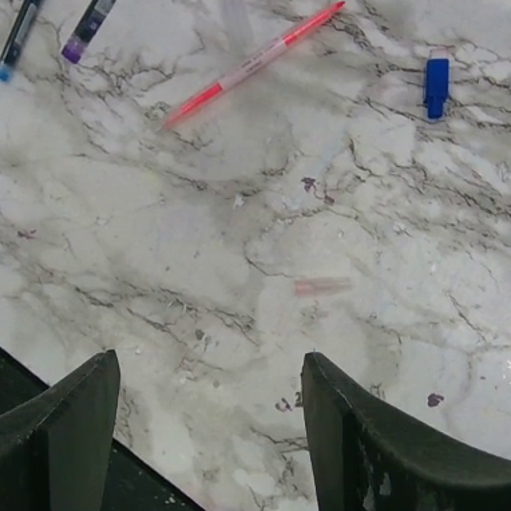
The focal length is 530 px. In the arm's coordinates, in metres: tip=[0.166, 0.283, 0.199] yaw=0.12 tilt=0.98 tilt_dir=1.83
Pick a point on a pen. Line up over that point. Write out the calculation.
Pen: pixel (294, 35)
Going straight down, the gripper lands at: (280, 356)
Offset right in the image ≈ 0.015 m
Offset up in the image ≈ 0.203 m
Image right, in the arm's axes = (cos(yaw), sin(yaw)) = (cos(0.12), sin(0.12)) = (0.993, 0.120)
Image up, in the arm's axes = (-sin(yaw), cos(yaw)) = (-0.120, 0.993)
Move = offset right × image right + offset up × image up = 0.015 × (0.993, 0.120) + 0.203 × (-0.120, 0.993) = (-0.009, 0.203) m
Goal = tip + move = (0.166, 0.283) + (-0.009, 0.203) = (0.157, 0.486) m
Length of the move = √((-0.009)² + 0.203²) = 0.203 m
Lined up before moving (within 0.02 m)? 0.203 ≥ 0.02, so no
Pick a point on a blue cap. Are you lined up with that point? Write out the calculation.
Blue cap: pixel (436, 72)
Going straight down, the gripper lands at: (280, 356)
Offset right in the image ≈ 0.099 m
Offset up in the image ≈ 0.166 m
Image right, in the arm's axes = (cos(yaw), sin(yaw)) = (cos(0.12), sin(0.12)) = (0.993, 0.120)
Image up, in the arm's axes = (-sin(yaw), cos(yaw)) = (-0.120, 0.993)
Move = offset right × image right + offset up × image up = 0.099 × (0.993, 0.120) + 0.166 × (-0.120, 0.993) = (0.078, 0.177) m
Goal = tip + move = (0.166, 0.283) + (0.078, 0.177) = (0.244, 0.460) m
Length of the move = √(0.078² + 0.177²) = 0.193 m
Lined up (within 0.02 m)? 0.193 ≥ 0.02, so no
